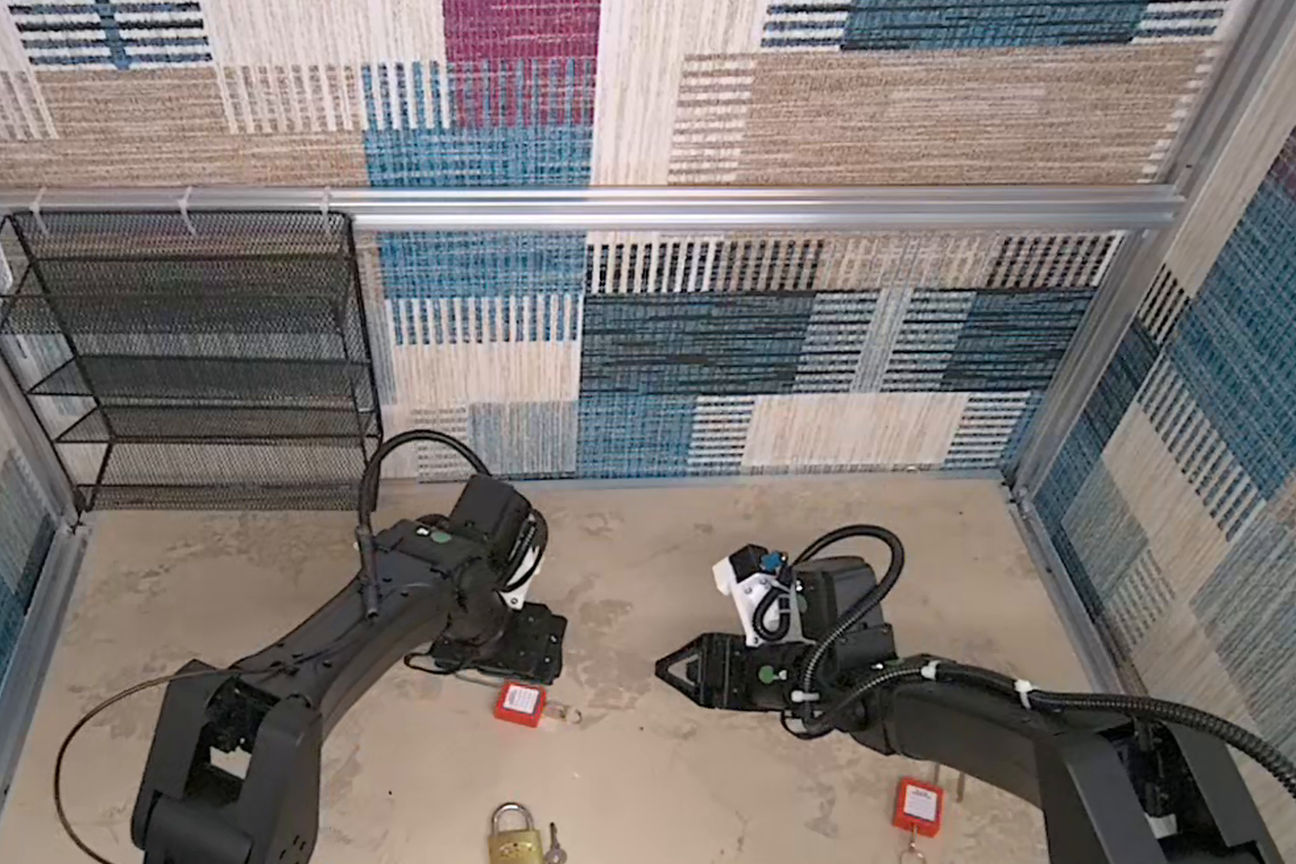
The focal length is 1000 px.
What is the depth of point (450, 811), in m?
0.956
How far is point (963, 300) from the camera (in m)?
1.100
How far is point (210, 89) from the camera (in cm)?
89.5
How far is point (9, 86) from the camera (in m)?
0.886
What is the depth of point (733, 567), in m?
0.909
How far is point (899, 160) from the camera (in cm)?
97.6
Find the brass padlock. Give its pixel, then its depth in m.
(514, 855), 0.914 m
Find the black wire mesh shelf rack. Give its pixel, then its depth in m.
(173, 359), 1.127 m
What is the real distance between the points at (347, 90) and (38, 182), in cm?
31.4
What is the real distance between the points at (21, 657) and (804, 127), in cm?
99.8
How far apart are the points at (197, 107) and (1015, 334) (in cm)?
90.2
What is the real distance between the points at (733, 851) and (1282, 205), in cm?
74.2
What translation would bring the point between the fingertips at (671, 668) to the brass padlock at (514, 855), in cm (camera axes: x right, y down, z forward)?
-15.1, 16.7, -4.9
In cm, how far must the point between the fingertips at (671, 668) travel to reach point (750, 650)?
10.7
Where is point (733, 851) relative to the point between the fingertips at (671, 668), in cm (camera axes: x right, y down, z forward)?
5.3, 16.8, -3.0
